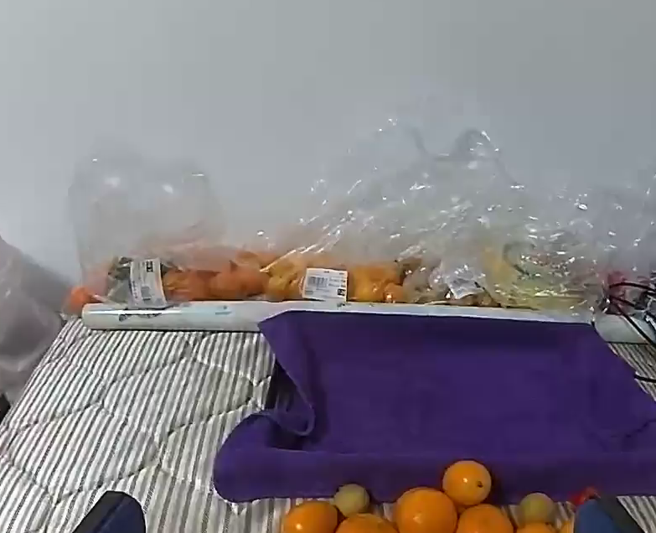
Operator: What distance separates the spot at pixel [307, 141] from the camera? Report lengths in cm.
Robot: about 63.7 cm
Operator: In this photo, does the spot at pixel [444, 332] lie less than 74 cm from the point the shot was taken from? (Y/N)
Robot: Y
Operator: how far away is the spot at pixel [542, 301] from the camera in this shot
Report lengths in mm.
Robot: about 546 mm
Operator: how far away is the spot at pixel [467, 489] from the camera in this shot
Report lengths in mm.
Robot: about 300 mm
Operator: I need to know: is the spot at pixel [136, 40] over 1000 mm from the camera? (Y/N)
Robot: N
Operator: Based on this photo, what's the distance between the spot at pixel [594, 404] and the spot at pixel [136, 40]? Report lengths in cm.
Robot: about 66.3 cm
